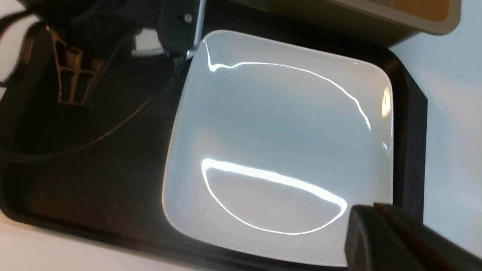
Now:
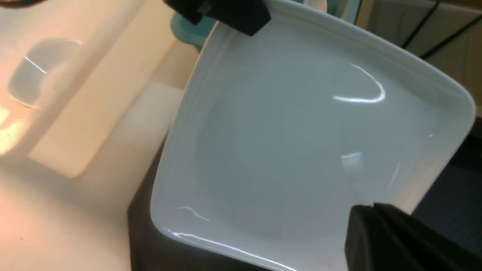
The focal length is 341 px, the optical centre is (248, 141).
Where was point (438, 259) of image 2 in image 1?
on the gripper
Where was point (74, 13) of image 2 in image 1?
out of view
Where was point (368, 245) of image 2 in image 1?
on the gripper
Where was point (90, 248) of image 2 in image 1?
out of view
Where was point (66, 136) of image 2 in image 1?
out of view
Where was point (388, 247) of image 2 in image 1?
on the gripper
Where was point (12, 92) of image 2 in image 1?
out of view
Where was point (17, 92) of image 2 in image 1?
out of view
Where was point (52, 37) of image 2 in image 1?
out of view
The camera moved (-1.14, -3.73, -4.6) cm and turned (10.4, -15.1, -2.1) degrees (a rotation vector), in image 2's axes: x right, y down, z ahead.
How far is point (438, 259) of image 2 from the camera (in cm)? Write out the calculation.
Same point in image 1: it moves with the camera, so can't triangulate
Depth ≈ 8.1 cm
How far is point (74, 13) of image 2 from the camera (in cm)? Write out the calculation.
Same point in image 1: out of view, so can't triangulate
Depth ≈ 62.0 cm
